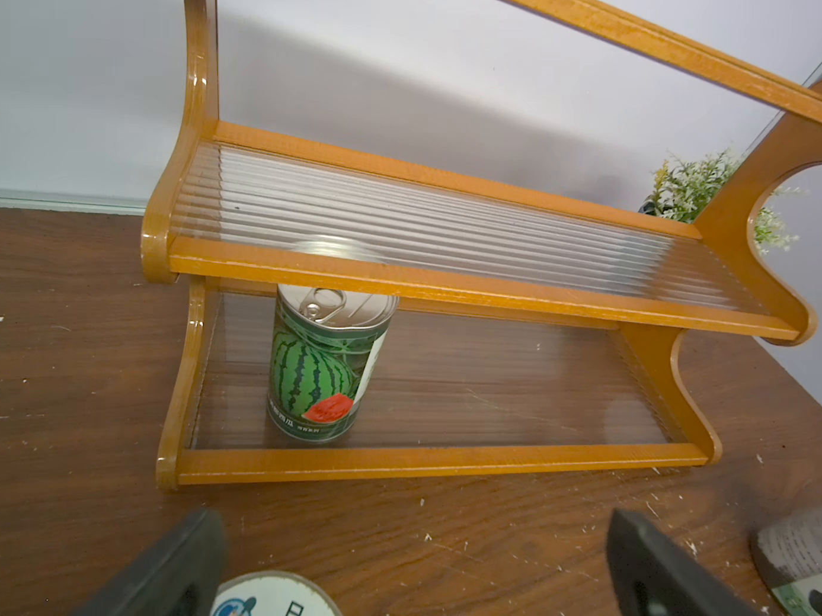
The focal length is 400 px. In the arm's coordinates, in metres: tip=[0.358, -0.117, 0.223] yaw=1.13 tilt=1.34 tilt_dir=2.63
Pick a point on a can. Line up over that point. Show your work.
Can: pixel (313, 378)
Going straight down, the gripper lands: below the picture
Offset right in the picture ≈ -0.029 m
Offset up in the picture ≈ 0.117 m
Picture right, in the arm's axes = (cos(yaw), sin(yaw)) = (cos(1.13), sin(1.13)) = (0.427, 0.904)
Picture up, in the arm's axes = (-sin(yaw), cos(yaw)) = (-0.904, 0.427)
Move = offset right × picture right + offset up × picture up = -0.029 × (0.427, 0.904) + 0.117 × (-0.904, 0.427) = (-0.118, 0.024) m
Target = tip + move = (0.358, -0.117) + (-0.118, 0.024) = (0.240, -0.093) m
Distance to move = √((-0.118)² + 0.024²) = 0.120 m
Lined up before the move (within 0.02 m)? 0.120 ≥ 0.02, so no
